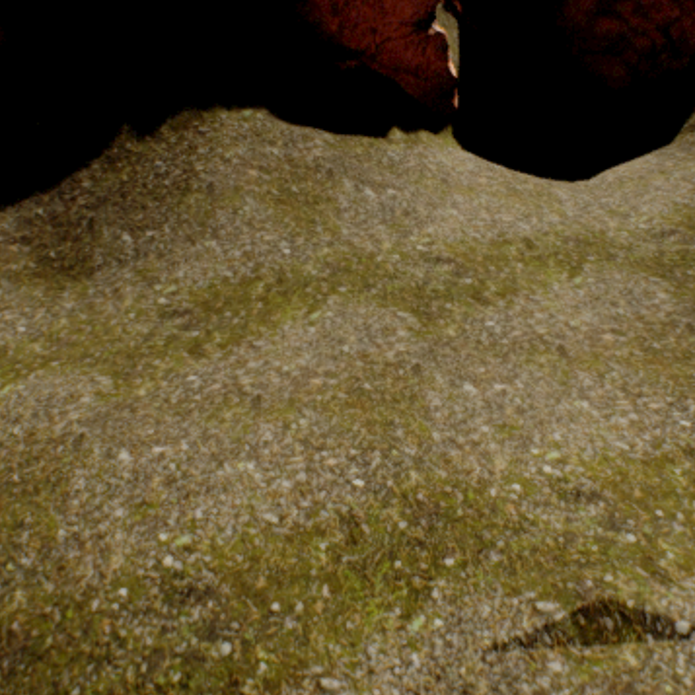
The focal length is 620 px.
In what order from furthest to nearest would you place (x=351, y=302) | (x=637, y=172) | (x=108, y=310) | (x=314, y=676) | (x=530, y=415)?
(x=637, y=172), (x=108, y=310), (x=351, y=302), (x=530, y=415), (x=314, y=676)

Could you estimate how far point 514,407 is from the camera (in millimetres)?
5807

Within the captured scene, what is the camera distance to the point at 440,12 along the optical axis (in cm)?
997

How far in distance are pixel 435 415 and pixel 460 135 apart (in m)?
5.52

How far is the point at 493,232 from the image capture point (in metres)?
7.69

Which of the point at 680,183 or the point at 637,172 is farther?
the point at 637,172

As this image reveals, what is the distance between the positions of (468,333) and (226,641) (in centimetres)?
346

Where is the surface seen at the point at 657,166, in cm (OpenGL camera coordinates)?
(483, 283, -896)

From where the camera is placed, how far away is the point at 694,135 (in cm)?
944

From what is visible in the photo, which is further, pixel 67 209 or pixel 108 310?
pixel 67 209

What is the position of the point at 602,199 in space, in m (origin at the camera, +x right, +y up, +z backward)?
(3.74, 2.18, -8.57)

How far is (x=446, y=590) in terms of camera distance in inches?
186

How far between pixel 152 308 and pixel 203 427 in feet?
6.60

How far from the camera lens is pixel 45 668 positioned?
483 cm

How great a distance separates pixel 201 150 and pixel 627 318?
5.73 meters

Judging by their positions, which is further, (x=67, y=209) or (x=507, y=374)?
(x=67, y=209)

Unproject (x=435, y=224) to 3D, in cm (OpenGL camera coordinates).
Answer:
(114, 160, -775)

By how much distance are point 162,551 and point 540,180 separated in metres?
6.80

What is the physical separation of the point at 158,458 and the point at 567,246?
5.19 metres

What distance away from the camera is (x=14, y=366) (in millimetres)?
6853

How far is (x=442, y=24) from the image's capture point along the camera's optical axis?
387 inches

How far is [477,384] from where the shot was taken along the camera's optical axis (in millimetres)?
5990

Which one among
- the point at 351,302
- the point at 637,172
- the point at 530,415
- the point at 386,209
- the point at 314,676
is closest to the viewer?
the point at 314,676
